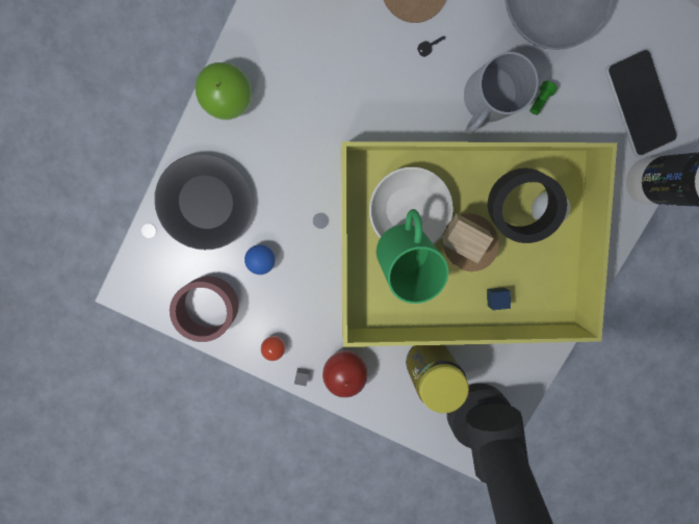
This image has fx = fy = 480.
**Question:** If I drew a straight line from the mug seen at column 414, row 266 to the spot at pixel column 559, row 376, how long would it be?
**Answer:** 122.0 centimeters

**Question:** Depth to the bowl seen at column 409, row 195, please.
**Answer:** 75.1 centimeters

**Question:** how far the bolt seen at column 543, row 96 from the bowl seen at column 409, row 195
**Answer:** 25.4 centimeters

